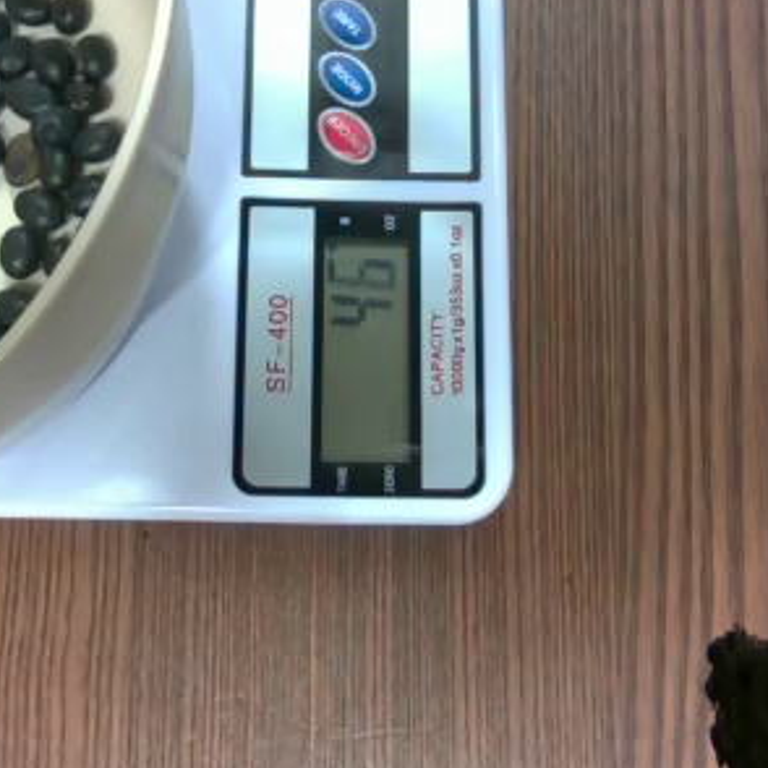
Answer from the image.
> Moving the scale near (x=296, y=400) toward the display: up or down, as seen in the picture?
up
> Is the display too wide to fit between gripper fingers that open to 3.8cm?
no
